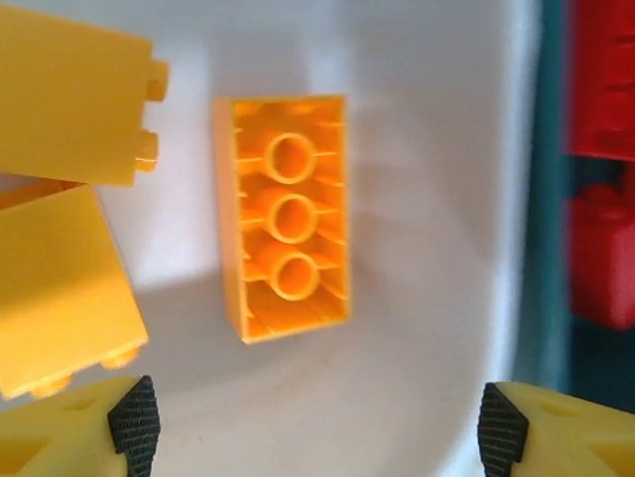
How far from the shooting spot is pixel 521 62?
0.10m

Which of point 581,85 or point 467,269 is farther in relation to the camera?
point 581,85

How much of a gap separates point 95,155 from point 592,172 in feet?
0.58

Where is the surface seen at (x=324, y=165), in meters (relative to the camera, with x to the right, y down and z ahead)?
(0.002, -0.020, 0.141)

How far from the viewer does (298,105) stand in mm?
135

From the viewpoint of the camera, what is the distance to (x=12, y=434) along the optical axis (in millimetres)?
71

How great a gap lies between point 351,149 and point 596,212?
9.2 cm

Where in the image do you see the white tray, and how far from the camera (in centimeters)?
(404,47), 13.2 centimeters

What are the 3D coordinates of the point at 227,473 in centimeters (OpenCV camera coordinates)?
(-3.0, 7.8, 17.8)

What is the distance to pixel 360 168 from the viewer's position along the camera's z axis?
0.16 m

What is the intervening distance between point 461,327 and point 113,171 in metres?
0.09

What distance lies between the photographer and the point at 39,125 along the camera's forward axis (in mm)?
102

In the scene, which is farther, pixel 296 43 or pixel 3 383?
pixel 296 43

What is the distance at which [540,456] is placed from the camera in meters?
0.07

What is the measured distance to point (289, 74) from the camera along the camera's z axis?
151 millimetres

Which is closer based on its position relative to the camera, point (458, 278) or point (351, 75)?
point (458, 278)

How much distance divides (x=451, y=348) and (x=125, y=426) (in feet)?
0.26

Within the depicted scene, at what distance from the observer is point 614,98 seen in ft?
0.57
